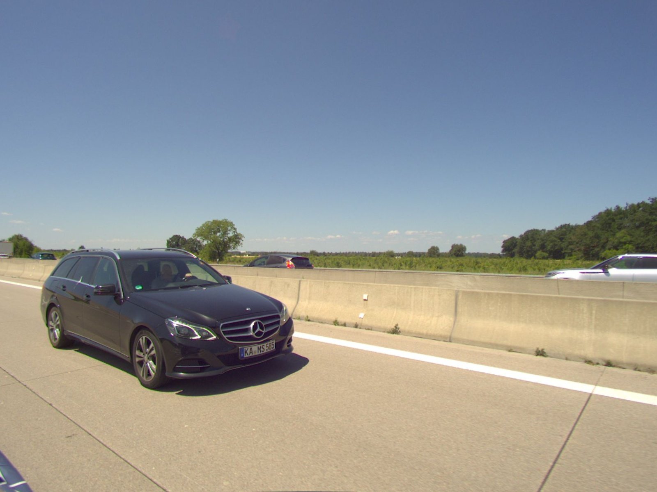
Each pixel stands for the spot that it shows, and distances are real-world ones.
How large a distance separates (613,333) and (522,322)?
1061mm

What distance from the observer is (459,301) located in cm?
668

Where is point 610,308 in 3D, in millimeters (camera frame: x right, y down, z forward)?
(3647, 791, 5490)

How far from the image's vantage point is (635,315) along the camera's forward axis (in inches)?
210

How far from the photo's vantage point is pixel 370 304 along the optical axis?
306 inches

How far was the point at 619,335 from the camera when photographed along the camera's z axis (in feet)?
17.8

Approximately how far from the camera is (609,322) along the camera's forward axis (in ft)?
18.0

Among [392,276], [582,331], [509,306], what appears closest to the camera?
[582,331]

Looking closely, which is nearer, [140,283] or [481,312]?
[481,312]

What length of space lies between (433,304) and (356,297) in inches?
62.2

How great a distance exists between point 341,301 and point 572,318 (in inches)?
153

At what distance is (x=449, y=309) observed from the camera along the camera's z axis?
22.3ft

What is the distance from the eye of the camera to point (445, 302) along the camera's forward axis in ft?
22.4

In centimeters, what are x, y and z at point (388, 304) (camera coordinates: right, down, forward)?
(109, 104, 750)

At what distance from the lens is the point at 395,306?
7406 millimetres

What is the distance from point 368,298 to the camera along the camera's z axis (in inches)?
308

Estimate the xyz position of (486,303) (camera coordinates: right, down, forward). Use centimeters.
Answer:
(243, 86, 645)

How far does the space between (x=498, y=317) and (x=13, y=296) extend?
15.2m

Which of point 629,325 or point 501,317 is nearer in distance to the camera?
point 629,325

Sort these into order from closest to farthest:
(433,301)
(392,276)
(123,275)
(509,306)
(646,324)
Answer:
(646,324) < (509,306) < (433,301) < (123,275) < (392,276)

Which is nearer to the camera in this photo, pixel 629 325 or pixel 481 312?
pixel 629 325

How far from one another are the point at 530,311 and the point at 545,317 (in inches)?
7.9

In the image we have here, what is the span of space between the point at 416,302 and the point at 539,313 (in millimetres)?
1908
